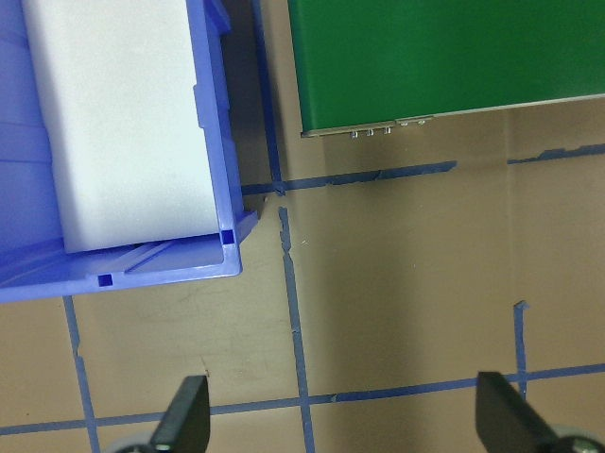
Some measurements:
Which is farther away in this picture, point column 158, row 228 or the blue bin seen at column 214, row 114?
point column 158, row 228
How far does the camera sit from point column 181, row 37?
40.5 cm
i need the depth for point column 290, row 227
45.9 cm
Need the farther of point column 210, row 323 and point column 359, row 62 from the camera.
point column 210, row 323
